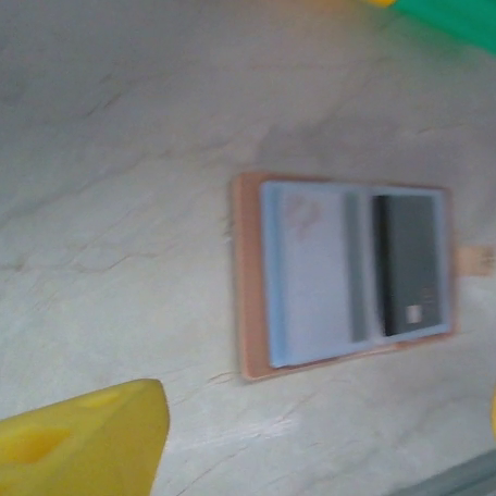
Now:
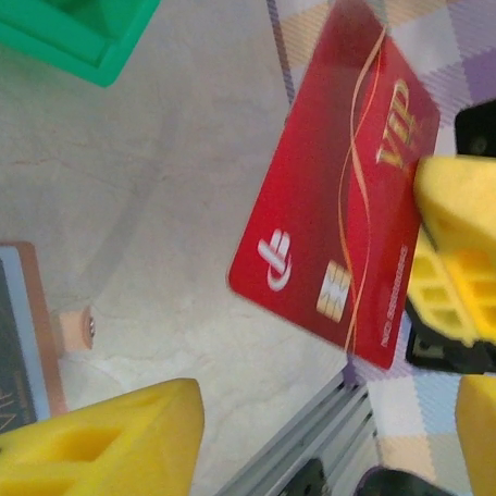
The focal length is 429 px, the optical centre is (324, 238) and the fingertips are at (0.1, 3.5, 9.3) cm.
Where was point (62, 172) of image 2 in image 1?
[467, 134]
